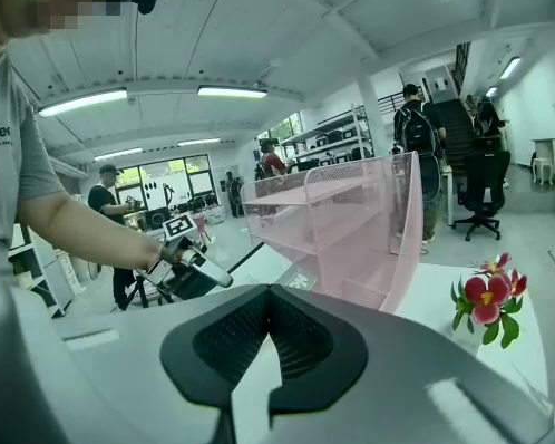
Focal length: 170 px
the spot at <196, 148> distance from lens: 14.8 feet
viewer distance to the spot at <157, 109>: 7.9 feet
closer: the spot at <242, 123> or the spot at <232, 69>: The spot at <232, 69>
lens-to-spot at <204, 280> distance: 0.9 feet
sensor-to-spot at <260, 61> distance: 6.3 feet
